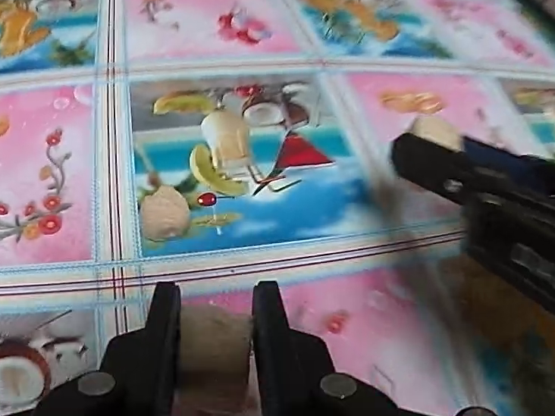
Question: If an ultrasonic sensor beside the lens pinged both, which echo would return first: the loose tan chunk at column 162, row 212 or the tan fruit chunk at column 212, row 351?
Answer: the tan fruit chunk

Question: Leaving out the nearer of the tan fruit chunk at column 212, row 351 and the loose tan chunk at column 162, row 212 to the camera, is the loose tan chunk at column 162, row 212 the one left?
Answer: yes

